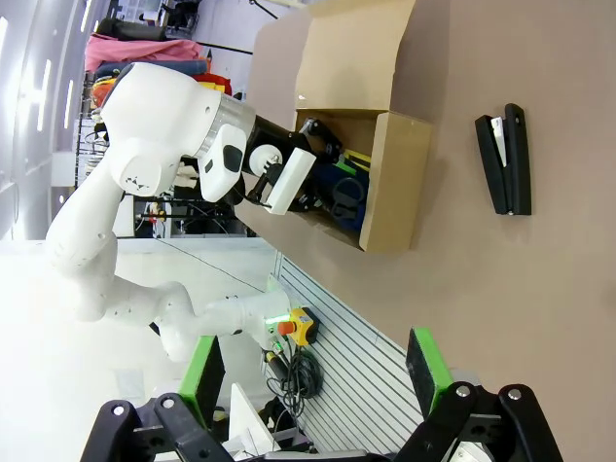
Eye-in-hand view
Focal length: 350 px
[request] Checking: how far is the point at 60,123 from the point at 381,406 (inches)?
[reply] 253.9 in
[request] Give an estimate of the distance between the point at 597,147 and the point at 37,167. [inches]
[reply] 217.2 in
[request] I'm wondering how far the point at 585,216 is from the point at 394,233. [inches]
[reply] 10.1 in
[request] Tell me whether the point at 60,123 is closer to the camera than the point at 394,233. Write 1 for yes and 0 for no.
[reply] 0
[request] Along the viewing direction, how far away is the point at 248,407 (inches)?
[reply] 47.1 in
